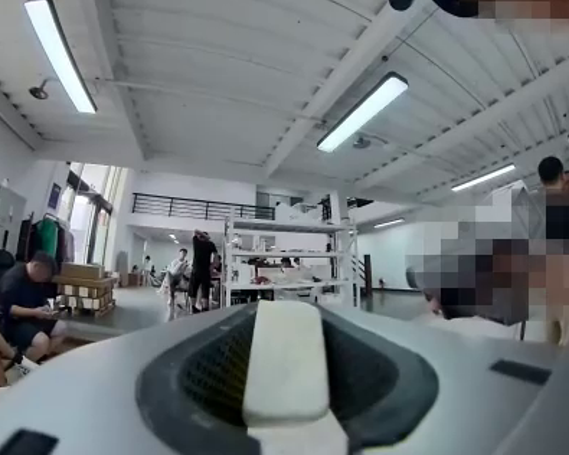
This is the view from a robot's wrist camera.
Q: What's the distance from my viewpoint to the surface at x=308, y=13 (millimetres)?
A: Around 1106 mm
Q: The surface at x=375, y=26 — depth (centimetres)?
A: Around 112.9 cm
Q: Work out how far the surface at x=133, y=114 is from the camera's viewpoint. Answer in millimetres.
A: Around 1956 mm
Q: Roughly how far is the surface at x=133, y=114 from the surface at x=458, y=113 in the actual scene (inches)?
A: Around 154.0 in
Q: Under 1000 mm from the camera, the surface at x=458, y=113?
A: No
